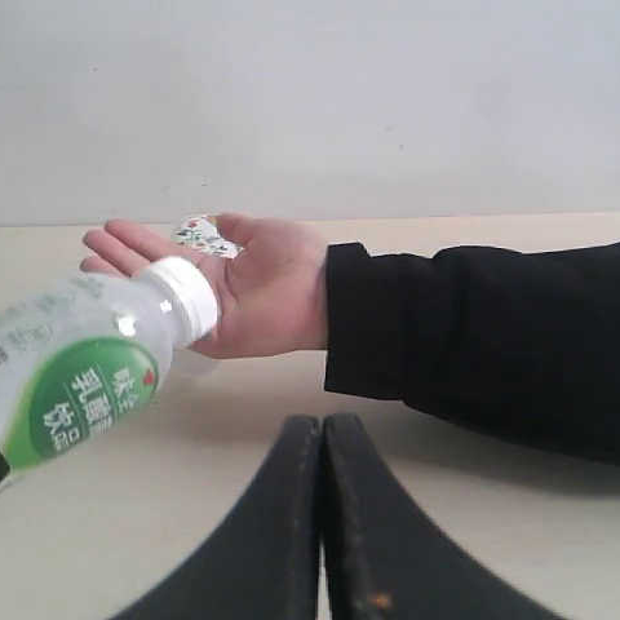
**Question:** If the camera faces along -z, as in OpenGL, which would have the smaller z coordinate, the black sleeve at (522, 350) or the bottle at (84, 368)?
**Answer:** the black sleeve

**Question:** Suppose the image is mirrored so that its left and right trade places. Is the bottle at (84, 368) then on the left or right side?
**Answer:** right

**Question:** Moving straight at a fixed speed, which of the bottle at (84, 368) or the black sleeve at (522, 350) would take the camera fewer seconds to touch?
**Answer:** the bottle

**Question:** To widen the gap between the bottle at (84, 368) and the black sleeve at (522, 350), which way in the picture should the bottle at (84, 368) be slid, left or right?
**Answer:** left

